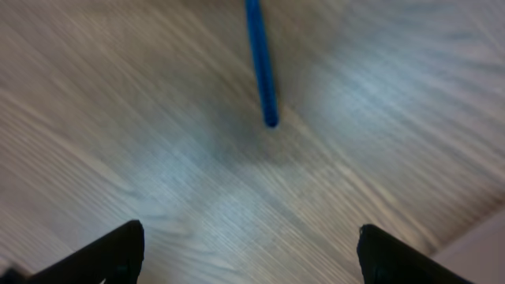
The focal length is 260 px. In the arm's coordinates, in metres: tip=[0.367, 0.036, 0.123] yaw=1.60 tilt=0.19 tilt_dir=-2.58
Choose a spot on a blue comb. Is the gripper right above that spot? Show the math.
Blue comb: pixel (269, 109)
Spot straight below the gripper: (267, 138)
Offset right in the image ~ 0.001 m
Offset up in the image ~ 0.027 m
Image right, in the arm's axes = (cos(yaw), sin(yaw)) = (cos(1.60), sin(1.60)) = (-0.029, 1.000)
Image up, in the arm's axes = (-sin(yaw), cos(yaw)) = (-1.000, -0.029)
Move = offset right * image right + offset up * image up = 0.001 * (-0.029, 1.000) + 0.027 * (-1.000, -0.029) = (-0.027, 0.000) m
New position = tip + move = (0.367, 0.036) + (-0.027, 0.000) = (0.340, 0.036) m
Distance to move = sqrt((-0.027)**2 + 0.000**2) = 0.027 m
Lined up (within 0.02 m)? 0.027 >= 0.02, so no
